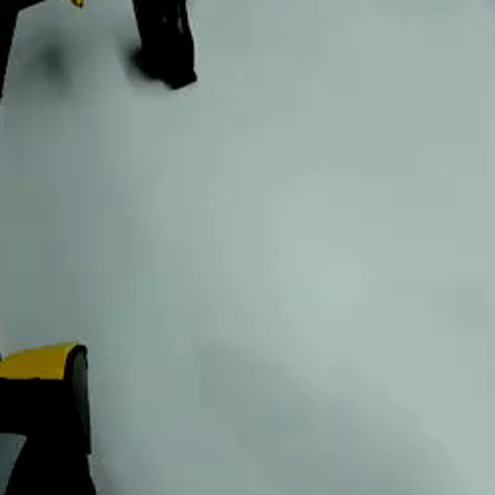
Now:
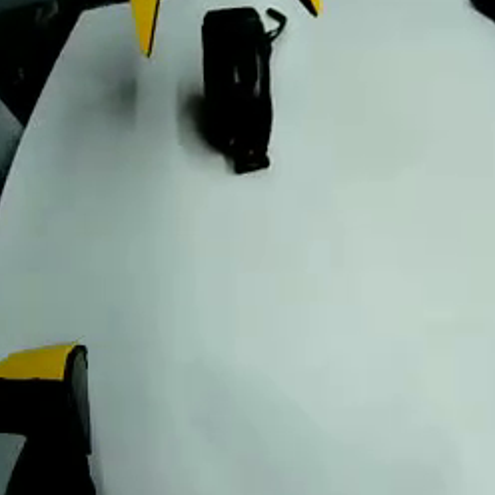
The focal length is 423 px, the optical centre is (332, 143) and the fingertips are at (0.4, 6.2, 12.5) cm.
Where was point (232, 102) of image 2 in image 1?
[162, 39]
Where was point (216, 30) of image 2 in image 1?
out of view
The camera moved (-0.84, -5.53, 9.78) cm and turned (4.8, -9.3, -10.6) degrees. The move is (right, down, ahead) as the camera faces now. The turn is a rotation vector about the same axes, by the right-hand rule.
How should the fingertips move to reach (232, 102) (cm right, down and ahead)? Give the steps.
Same point in image 1: (162, 39)
Lens distortion: too large to triangulate
Depth by eye ≈ 27.5 cm
Right of the camera = (x − centre x) × depth / focal length = (232 − 332) × 27.5 / 423 = -6.5 cm
Down from the camera = (y − centre y) × depth / focal length = (102 − 143) × 27.5 / 423 = -2.7 cm
From the fingertips = (right, down, depth) − fingertips = (-6.5, -2.7, 27.5) − (0.4, 6.2, 12.5) = (-6.9, -8.9, 15.0) cm
If I closed now, would that point be between the fingertips? no
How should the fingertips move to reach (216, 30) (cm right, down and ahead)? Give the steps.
Same point in image 1: out of view, so can't triangulate
Depth by eye ≈ 27.4 cm
Right of the camera ≈ -7.9 cm
Down from the camera ≈ -7.7 cm
From the fingertips = (right, down, depth) − fingertips = (-7.9, -7.7, 27.4) − (0.4, 6.2, 12.5) = (-8.3, -13.9, 14.9) cm
If I closed now, would that point be between the fingertips? no
